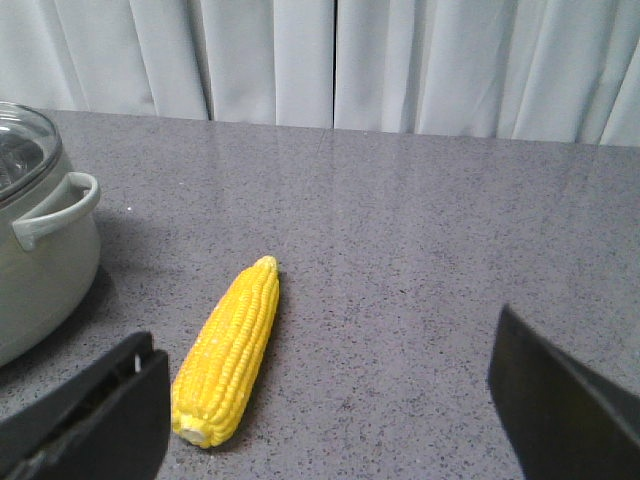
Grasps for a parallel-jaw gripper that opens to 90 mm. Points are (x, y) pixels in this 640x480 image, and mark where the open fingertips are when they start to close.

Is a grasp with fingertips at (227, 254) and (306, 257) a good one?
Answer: No

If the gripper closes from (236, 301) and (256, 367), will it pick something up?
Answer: No

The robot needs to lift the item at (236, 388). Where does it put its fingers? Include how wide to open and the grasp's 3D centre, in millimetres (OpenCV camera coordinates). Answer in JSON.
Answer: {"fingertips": [[191, 335], [288, 354]], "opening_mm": 79, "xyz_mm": [-60, 90, 382]}

